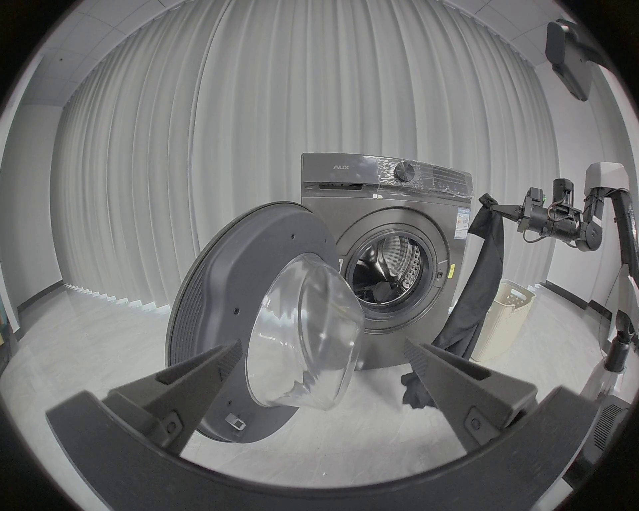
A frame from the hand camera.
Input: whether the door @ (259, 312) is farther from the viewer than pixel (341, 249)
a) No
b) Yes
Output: a) No
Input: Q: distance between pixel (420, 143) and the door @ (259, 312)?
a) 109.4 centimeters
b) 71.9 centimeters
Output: a) 109.4 centimeters
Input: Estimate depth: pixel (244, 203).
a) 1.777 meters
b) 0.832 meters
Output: b) 0.832 meters
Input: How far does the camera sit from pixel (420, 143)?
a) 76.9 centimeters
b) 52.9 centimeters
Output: a) 76.9 centimeters
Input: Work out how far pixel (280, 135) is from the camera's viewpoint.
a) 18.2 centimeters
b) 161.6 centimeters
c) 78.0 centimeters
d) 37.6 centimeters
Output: c) 78.0 centimeters
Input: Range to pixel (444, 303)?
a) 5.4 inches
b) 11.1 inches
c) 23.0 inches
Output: c) 23.0 inches
